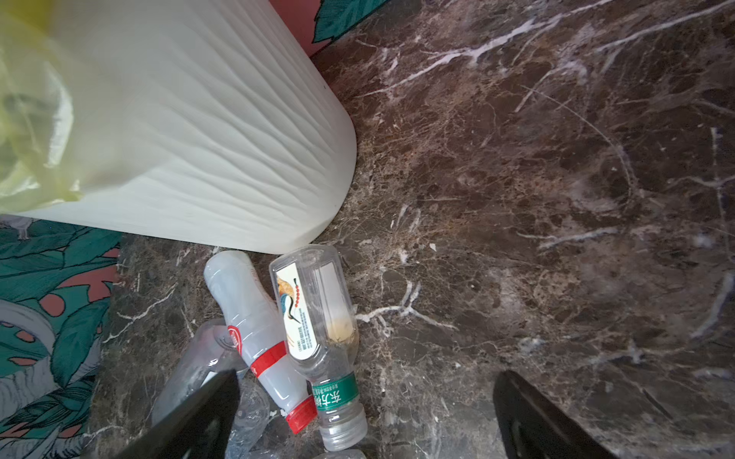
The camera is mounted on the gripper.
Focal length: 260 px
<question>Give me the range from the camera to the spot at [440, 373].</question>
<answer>around 218 millimetres</answer>
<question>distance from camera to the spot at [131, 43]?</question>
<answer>around 124 millimetres</answer>
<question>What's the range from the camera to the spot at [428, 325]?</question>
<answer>around 232 millimetres</answer>
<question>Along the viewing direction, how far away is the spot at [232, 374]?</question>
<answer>around 92 millimetres</answer>
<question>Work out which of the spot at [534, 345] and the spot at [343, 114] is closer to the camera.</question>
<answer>the spot at [534, 345]</answer>
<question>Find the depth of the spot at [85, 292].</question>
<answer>around 585 millimetres</answer>
